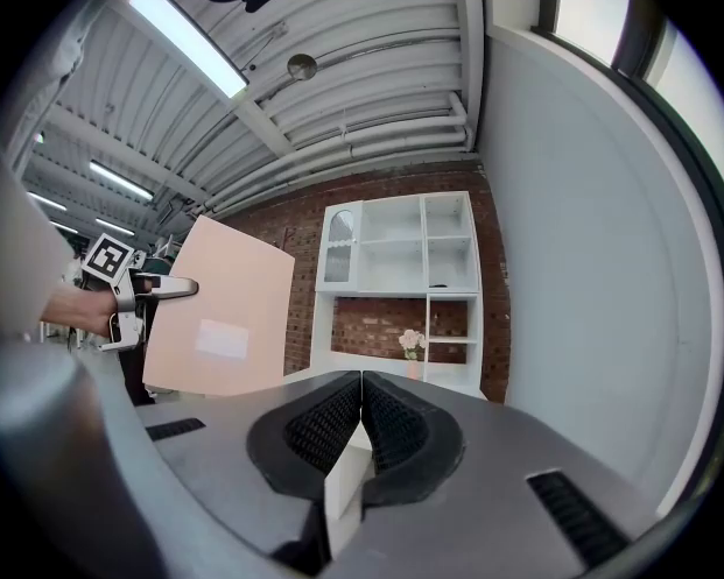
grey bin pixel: not in frame
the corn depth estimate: not found
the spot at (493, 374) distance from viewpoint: 99 centimetres
